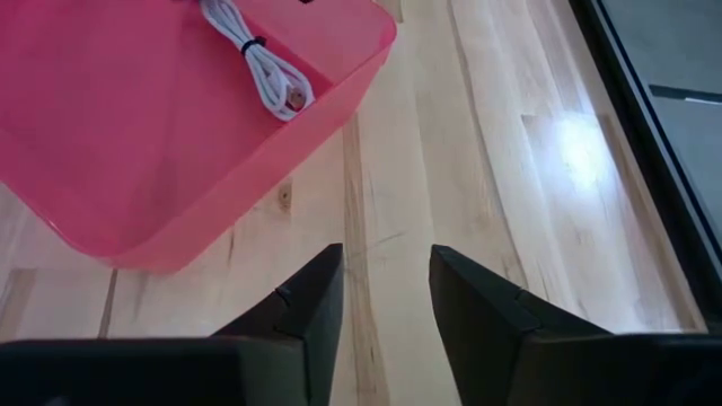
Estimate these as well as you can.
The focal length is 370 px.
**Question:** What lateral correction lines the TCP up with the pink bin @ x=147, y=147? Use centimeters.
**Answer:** 13.3cm to the left.

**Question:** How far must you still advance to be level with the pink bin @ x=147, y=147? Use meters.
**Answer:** 0.115m.

